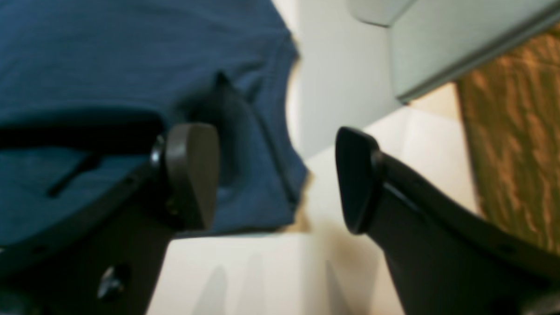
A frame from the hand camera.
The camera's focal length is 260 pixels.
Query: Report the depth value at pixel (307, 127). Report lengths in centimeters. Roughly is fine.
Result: roughly 26 centimeters
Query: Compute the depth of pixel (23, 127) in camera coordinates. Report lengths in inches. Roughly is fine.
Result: roughly 7 inches
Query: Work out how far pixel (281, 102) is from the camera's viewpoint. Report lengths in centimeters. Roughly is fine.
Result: roughly 26 centimeters
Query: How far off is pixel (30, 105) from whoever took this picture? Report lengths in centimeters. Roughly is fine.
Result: roughly 20 centimeters
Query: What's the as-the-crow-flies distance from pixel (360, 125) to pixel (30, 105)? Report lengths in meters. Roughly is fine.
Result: roughly 0.30 meters
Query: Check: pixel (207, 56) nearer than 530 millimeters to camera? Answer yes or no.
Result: yes
